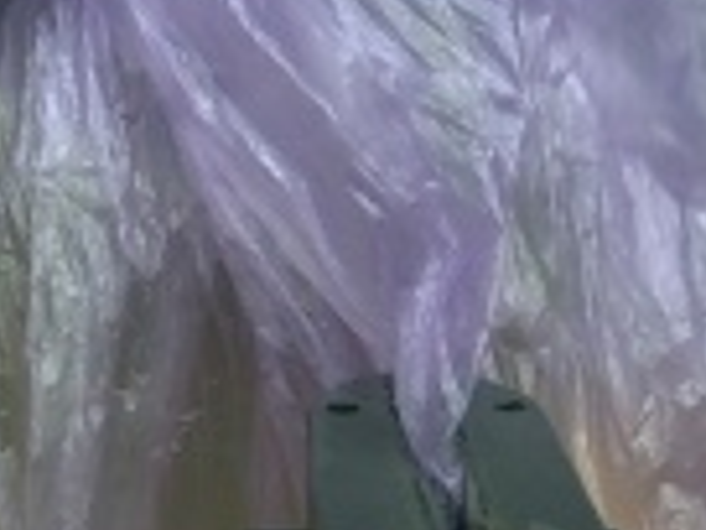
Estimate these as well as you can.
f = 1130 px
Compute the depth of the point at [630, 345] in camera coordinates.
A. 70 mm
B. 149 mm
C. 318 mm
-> B.
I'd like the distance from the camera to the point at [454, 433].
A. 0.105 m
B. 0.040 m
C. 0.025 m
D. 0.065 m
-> A.
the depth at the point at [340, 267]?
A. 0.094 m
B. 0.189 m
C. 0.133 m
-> C.
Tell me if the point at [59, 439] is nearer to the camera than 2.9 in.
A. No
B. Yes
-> A.
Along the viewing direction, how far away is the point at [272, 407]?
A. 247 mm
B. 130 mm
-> B.
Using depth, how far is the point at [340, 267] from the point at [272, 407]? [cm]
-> 1.8 cm
